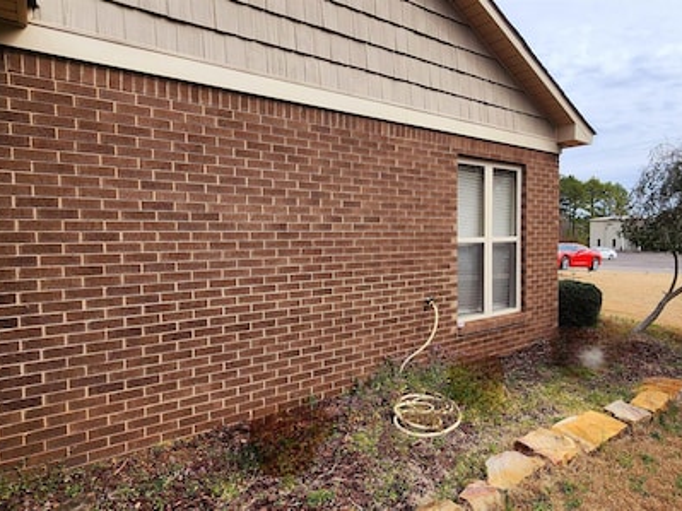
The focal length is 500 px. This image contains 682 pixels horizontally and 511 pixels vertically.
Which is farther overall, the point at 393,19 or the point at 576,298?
the point at 576,298

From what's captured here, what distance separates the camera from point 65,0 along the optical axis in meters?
3.27

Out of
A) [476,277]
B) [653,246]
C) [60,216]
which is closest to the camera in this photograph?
[60,216]

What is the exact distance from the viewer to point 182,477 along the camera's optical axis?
3251 mm

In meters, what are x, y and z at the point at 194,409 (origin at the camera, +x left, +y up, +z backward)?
(1.02, -1.10, -3.76)

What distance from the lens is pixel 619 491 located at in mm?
3073

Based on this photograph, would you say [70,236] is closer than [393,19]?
Yes

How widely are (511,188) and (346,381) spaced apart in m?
3.14

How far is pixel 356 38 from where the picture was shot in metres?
4.54

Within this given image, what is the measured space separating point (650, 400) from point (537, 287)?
203cm

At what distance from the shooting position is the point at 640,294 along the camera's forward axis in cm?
1338

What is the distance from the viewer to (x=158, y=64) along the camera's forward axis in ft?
11.7

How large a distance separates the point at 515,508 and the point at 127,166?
326 centimetres

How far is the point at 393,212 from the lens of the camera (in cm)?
483

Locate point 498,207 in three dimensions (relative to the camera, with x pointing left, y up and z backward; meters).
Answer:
(-1.90, 0.58, -5.80)

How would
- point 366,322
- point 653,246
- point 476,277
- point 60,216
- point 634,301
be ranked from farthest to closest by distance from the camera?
point 634,301, point 653,246, point 476,277, point 366,322, point 60,216

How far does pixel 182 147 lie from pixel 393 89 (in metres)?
2.15

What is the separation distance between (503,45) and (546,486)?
179 inches

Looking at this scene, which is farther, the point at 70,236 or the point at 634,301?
the point at 634,301

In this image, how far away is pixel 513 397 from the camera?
14.9ft

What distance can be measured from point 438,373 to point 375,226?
5.25 feet

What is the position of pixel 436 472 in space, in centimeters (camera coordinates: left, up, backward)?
(-64, -144, -324)

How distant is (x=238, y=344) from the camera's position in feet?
12.9
